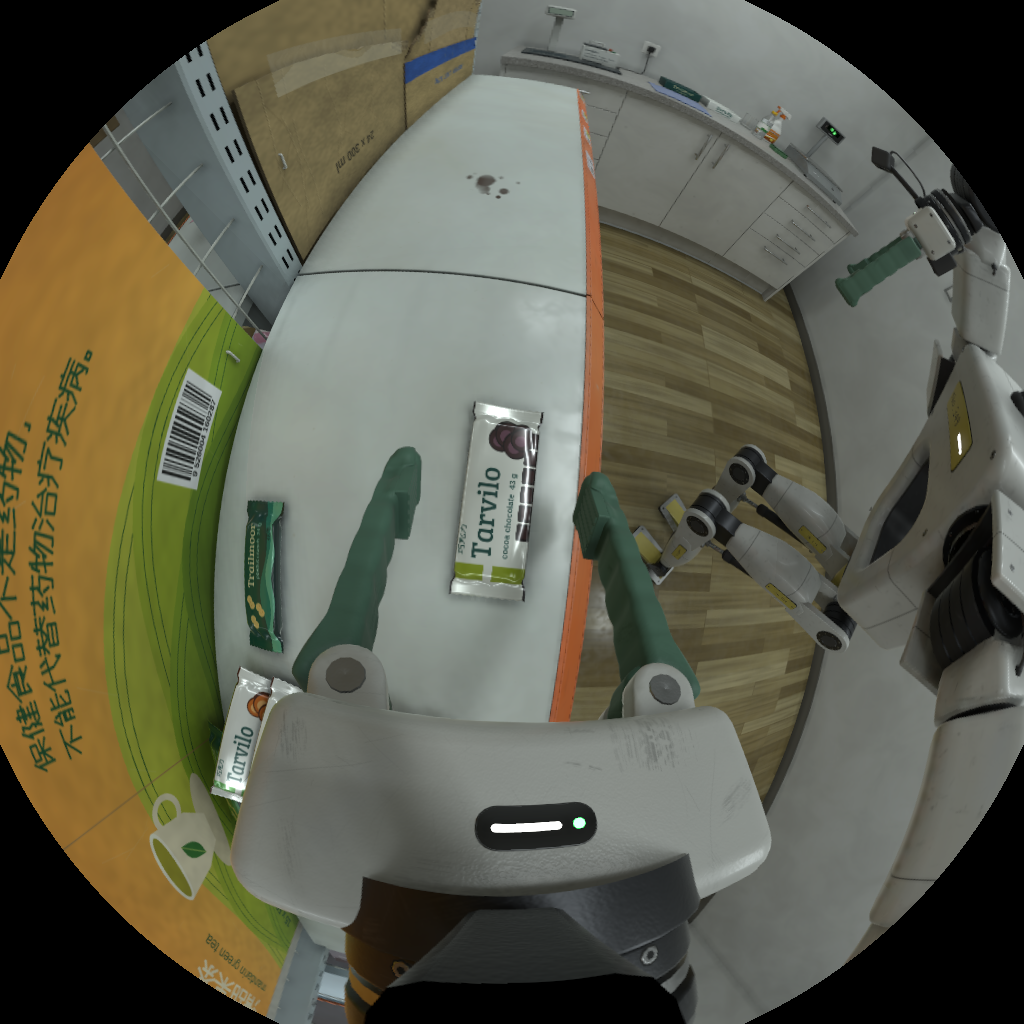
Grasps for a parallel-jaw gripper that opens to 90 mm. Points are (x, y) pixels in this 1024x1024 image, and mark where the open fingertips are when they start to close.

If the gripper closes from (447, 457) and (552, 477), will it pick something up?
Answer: Yes

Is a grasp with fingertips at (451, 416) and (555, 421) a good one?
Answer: No

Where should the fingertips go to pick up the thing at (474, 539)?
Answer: [[446, 493], [547, 505]]

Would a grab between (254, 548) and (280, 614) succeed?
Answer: No

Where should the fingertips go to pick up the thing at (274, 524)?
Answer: [[241, 573], [294, 580]]

